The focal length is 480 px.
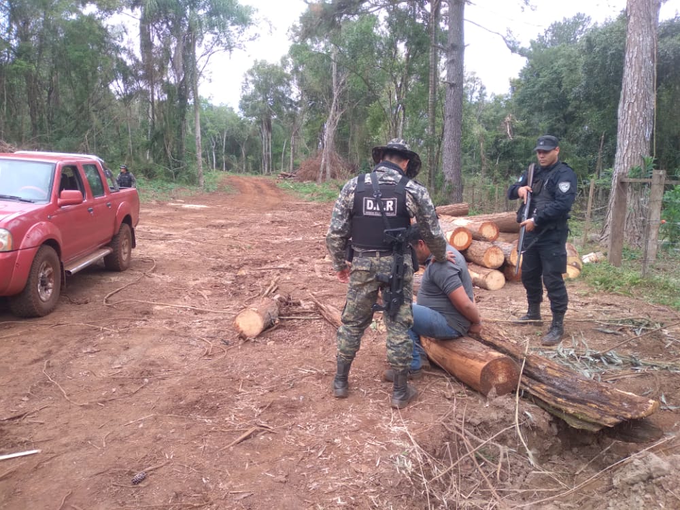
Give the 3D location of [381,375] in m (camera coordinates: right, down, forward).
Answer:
(0.37, 1.08, 4.32)

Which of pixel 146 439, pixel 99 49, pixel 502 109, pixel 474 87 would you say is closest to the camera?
pixel 146 439

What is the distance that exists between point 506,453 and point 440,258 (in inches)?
57.7

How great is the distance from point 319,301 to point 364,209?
2.85 meters

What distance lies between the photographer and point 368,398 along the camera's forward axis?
391 cm

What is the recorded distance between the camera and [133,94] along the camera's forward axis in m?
30.3

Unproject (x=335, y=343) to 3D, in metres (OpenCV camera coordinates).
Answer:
(-0.05, 0.94, 5.16)

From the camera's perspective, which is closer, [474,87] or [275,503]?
[275,503]

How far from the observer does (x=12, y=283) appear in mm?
4953

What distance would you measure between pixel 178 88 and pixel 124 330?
26.2 metres

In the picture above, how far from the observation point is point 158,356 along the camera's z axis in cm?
478

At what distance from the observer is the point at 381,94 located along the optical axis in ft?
96.5

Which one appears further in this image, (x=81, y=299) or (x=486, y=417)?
(x=81, y=299)

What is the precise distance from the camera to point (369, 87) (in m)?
24.9

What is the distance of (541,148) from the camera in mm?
4898

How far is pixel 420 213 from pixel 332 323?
2281 mm

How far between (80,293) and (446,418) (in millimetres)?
5399

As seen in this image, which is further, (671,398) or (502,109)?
(502,109)

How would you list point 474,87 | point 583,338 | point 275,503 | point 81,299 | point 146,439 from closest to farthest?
point 275,503 → point 146,439 → point 583,338 → point 81,299 → point 474,87

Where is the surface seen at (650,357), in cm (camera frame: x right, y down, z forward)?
(297, 98, 462)

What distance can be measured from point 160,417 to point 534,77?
2698cm

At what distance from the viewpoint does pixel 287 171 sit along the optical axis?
5416 cm

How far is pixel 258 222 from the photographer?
1536 cm
